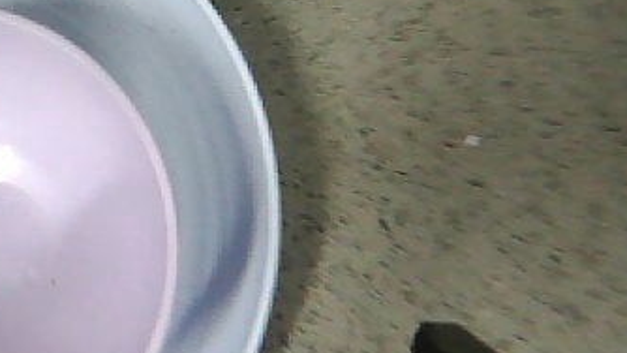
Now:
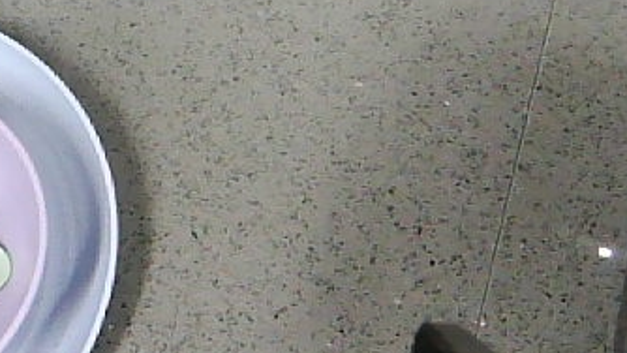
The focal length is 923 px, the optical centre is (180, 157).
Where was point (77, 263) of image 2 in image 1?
[222, 269]
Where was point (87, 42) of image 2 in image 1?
out of view
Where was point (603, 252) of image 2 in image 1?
out of view
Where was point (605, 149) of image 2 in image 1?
out of view
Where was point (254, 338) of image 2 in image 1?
out of view
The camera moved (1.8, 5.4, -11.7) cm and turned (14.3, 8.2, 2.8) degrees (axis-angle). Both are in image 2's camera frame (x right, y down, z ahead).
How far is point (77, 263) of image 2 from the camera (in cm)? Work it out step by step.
Same point in image 1: (222, 269)
Lens distortion: small
Without the rotation = (222, 269) rotated by (-14.3, -8.2, -2.8) degrees = (99, 517)
Disparity in y = 517 − 263 = 254 px
Pixels from centre = 517 − 157 = 360 px
Depth = (focal length × move down − pixels from centre × move ahead) ÷ disparity = (923 × 5.4 − 360 × (-11.7)) ÷ 254 = (4984.2 − (-4212)) ÷ 254 = 9196.2 ÷ 254 = 36.2 cm
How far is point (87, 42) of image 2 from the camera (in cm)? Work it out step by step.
Same point in image 1: out of view, so can't triangulate
Estimated depth ≈ 42.8 cm
